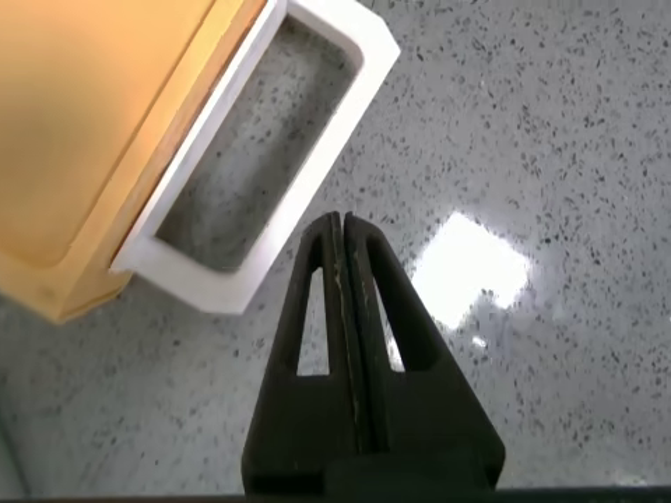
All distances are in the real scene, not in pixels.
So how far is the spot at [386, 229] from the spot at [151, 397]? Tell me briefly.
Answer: Roughly 6.0 inches in a straight line.
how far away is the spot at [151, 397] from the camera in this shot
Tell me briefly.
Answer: Approximately 9.1 inches.
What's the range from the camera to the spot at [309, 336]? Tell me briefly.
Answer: Roughly 9.4 inches.
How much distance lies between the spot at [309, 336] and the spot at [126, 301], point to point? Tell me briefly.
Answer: That's roughly 3.8 inches.
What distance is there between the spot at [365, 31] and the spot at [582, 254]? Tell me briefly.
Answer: 6.7 inches
